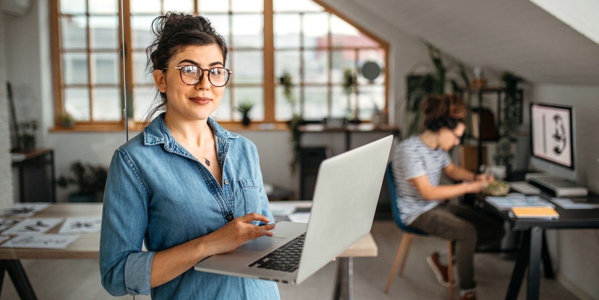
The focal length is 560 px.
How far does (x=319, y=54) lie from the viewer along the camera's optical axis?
5.86m

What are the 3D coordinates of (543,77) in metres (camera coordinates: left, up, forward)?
(-1.68, 0.50, 3.84)

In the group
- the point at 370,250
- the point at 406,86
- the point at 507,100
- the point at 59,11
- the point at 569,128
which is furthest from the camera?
the point at 406,86

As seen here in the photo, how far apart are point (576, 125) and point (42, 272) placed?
3177mm

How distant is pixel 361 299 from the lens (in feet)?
11.6

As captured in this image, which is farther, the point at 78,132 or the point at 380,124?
the point at 380,124

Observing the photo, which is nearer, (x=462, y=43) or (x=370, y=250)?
(x=370, y=250)

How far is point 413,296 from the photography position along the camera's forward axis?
11.7 ft

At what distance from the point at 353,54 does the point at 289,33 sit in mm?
714

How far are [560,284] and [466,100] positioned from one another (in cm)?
236

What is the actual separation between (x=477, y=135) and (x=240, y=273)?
381 cm

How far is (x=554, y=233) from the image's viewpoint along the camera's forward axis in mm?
3795

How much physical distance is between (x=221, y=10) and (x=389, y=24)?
5.50ft

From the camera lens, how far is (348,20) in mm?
5789

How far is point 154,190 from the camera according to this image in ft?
3.72

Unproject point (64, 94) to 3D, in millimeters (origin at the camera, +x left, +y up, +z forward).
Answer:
(703, 166, 1667)

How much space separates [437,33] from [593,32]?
2.17m

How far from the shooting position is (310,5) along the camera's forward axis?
227 inches

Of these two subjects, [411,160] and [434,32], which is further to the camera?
[434,32]

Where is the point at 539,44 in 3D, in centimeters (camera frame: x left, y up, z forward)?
(-135, 59, 314)

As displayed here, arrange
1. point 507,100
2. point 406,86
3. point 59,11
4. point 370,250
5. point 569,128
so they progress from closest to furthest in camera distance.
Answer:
point 59,11
point 370,250
point 569,128
point 507,100
point 406,86

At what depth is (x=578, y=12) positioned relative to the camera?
252cm

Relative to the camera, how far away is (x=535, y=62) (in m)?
3.60
